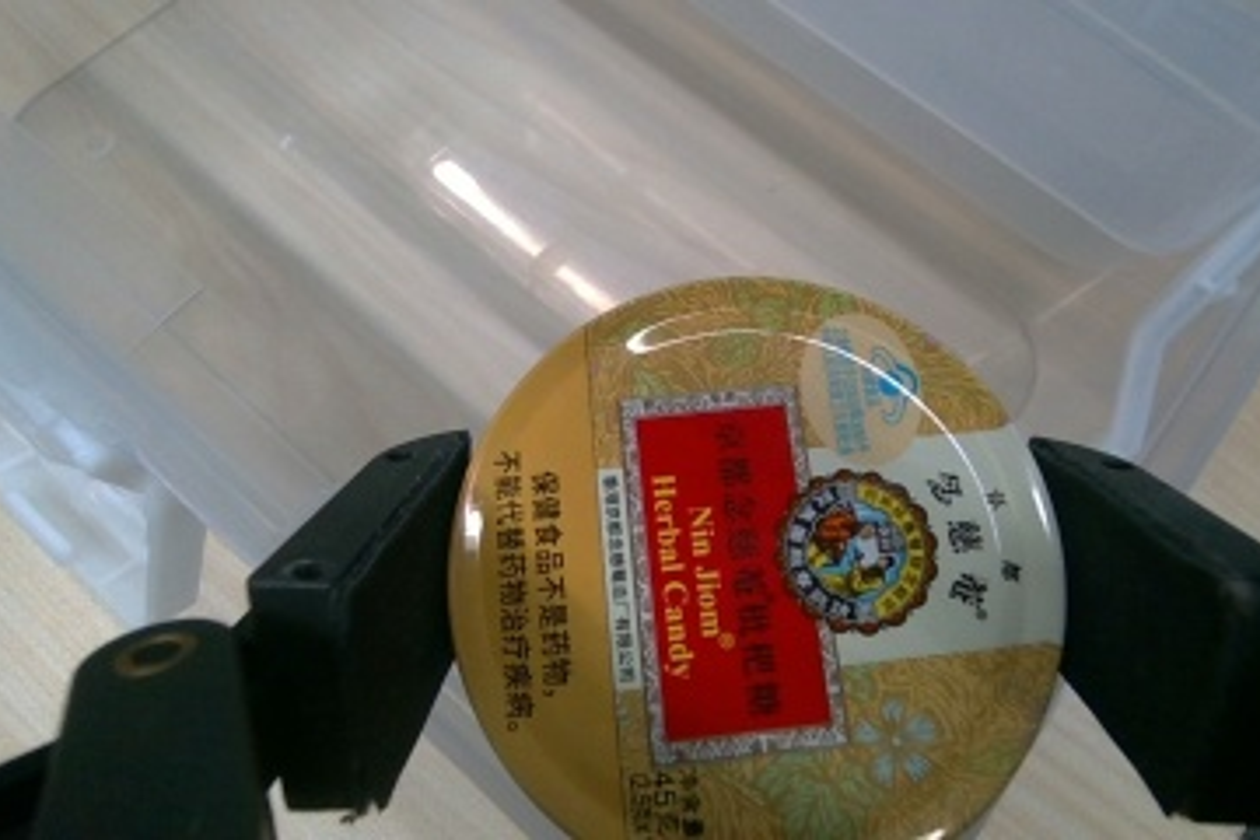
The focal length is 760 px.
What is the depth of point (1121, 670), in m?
0.077
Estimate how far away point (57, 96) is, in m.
0.247
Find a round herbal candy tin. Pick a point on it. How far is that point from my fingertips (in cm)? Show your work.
Where the fingertips would meet: pixel (727, 464), depth ≈ 11.2 cm
Round herbal candy tin: pixel (757, 586), depth ≈ 7.8 cm
Ahead = object depth - fingertip depth = 7.8 - 11.2 = -3.4 cm
Right of the fingertips ≈ 0.0 cm
Down from the fingertips ≈ 1.1 cm
Total distance = √(ahead² + right² + down²) = √((-3.4)² + 0.0² + 1.1²) = 3.6 cm
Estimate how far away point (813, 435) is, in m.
0.081
